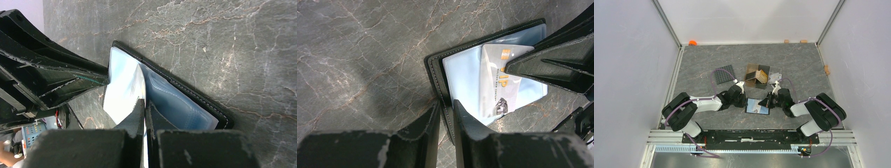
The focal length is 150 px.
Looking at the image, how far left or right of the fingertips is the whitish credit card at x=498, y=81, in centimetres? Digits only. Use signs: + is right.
6.0
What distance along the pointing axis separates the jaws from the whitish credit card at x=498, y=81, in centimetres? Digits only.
3.2
